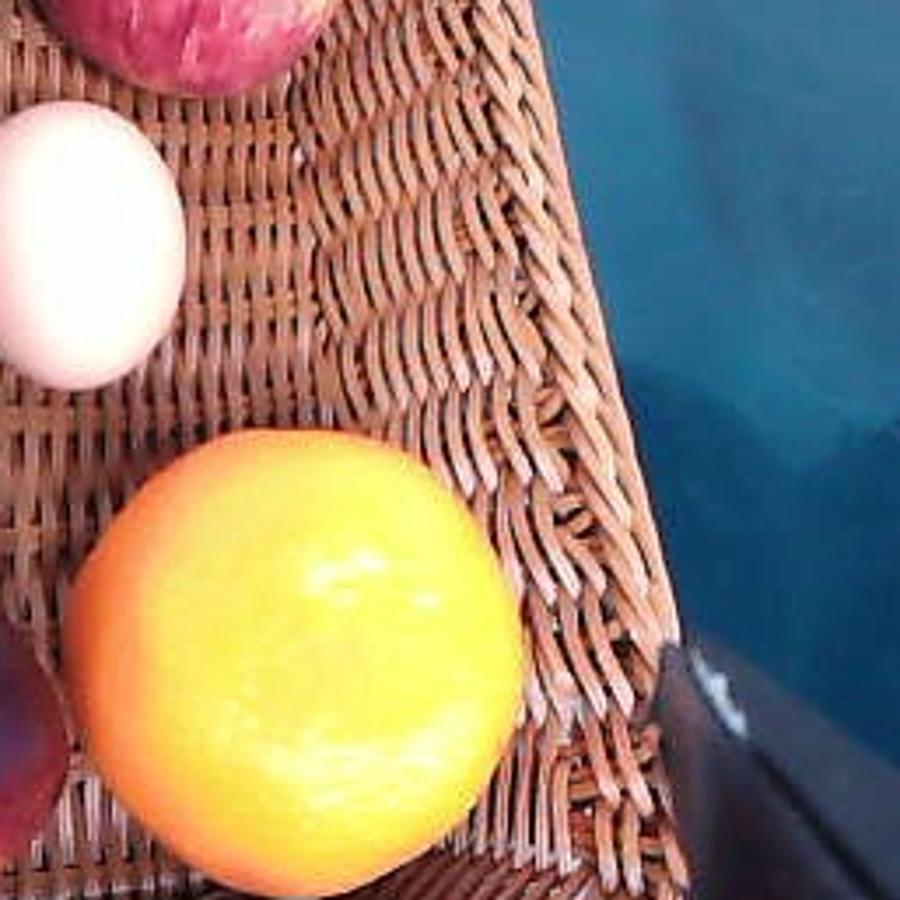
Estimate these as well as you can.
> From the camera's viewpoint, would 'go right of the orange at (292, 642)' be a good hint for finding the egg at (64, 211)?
no
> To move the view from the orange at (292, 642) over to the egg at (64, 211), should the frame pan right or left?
left
